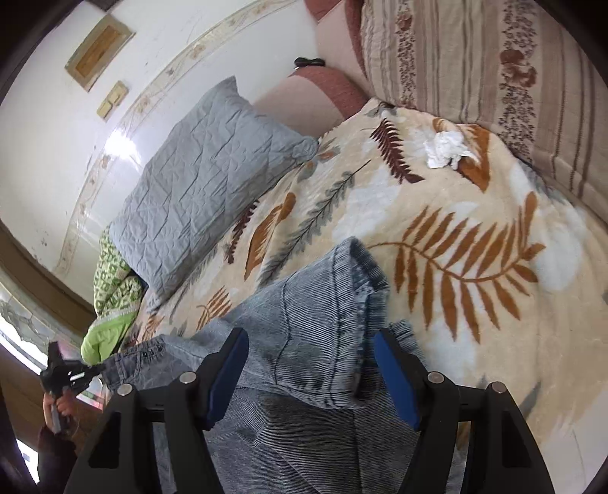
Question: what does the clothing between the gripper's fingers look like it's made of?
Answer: it looks like it's made of denim.

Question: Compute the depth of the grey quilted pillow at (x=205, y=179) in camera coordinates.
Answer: 48.4cm

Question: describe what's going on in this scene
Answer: a gripper with two black fingers is reaching toward some blue-grey clothing on a soft surface covered in a leaf print. there's a quilted cushion and some striped upholstery behind it, with a small crumpled white thing lying on the print. over on the left, a hand is holding a dark device.

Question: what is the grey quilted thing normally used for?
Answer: resting your head or back on

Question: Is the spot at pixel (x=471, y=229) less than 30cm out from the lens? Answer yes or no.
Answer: yes

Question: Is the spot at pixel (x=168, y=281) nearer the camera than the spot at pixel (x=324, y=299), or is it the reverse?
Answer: the spot at pixel (x=324, y=299)

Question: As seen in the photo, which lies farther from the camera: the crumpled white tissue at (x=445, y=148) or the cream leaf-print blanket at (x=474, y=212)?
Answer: the crumpled white tissue

